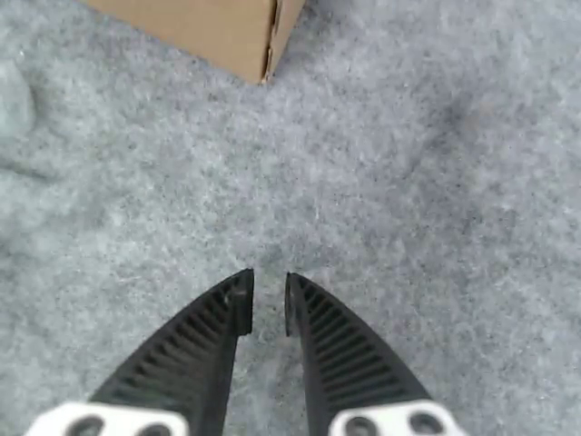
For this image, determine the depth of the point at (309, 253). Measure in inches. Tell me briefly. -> 5.9 in from the camera.
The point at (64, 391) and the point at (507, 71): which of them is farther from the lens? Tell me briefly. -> the point at (507, 71)
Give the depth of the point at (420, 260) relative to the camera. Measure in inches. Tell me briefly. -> Around 6.0 in.
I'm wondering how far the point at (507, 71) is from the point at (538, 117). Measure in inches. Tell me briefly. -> I get 0.9 in.
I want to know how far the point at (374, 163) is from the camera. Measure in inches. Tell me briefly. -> Depth: 6.1 in.
